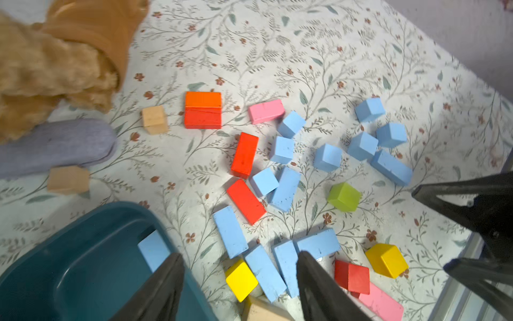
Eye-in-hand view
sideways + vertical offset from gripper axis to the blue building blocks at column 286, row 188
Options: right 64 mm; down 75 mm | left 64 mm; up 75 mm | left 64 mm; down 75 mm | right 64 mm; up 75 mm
right 64 mm; down 75 mm
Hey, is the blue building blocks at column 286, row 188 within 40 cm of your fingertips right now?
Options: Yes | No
Yes
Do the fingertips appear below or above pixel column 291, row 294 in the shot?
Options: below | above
above
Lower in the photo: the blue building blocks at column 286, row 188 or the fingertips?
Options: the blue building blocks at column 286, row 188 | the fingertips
the fingertips
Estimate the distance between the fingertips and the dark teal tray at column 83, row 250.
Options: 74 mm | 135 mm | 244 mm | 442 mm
244 mm
